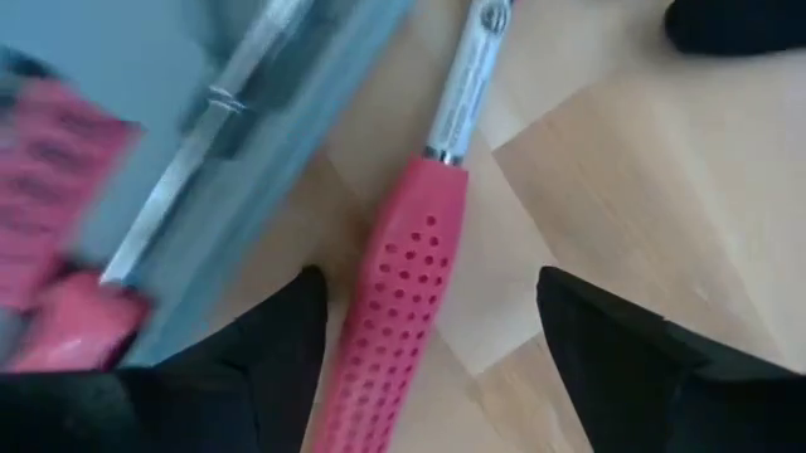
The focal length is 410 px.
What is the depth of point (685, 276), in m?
0.125
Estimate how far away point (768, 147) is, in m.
0.120
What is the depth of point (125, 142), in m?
0.101
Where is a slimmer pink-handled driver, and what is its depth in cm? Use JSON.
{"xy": [409, 257], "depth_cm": 10.7}
